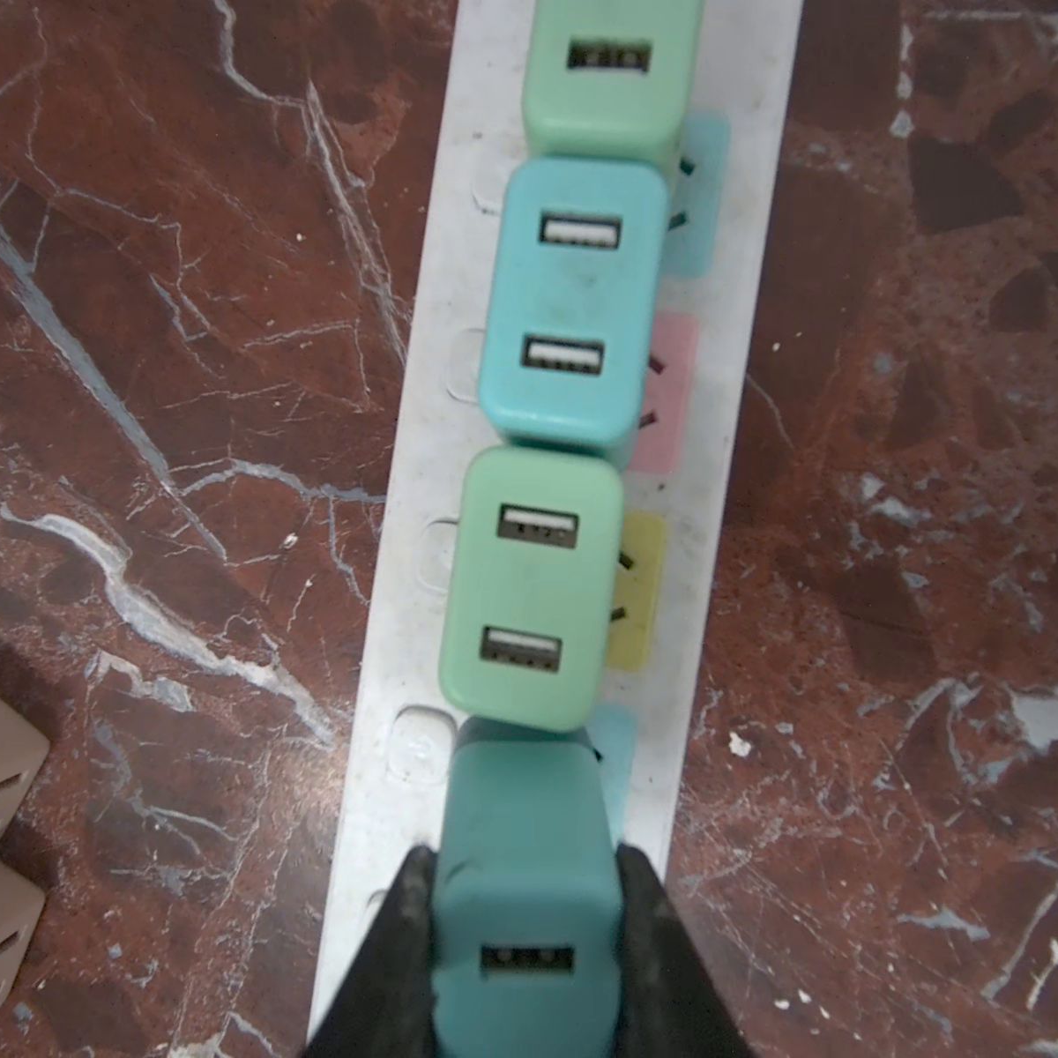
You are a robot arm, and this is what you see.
Trimming a strip off just one side edge, which side, left or right, would you crop to cut out the long white plastic power strip but keep the mint-green charger at (609, 84)?
=> left
Horizontally speaking, is the light-blue charger at (572, 292) between the long white plastic power strip and the right edge of the image?
=> yes
Discarding the one that sits lower in the picture, which of the teal cube-shaped USB charger plug or the light-blue charger at (572, 292) is kept?
=> the light-blue charger
